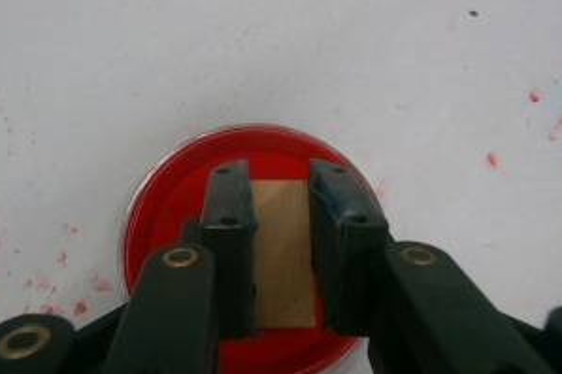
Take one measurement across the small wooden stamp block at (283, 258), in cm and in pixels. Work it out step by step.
True size: about 3.6 cm
Edges: (280, 181), (286, 328)
Apparent size = sqrt((286 - 280)^2 + (328 - 181)^2) = 147 px
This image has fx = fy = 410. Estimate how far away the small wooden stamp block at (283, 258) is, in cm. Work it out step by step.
Depth = focal length * true size / apparent size = 410 * 3.6 / 147 = 10.0 cm
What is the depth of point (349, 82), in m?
0.14
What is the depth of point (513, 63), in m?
0.14
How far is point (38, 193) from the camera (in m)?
0.13
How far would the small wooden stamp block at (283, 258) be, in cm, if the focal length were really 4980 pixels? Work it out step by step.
Depth = focal length * true size / apparent size = 4980 * 3.6 / 147 = 122.0 cm
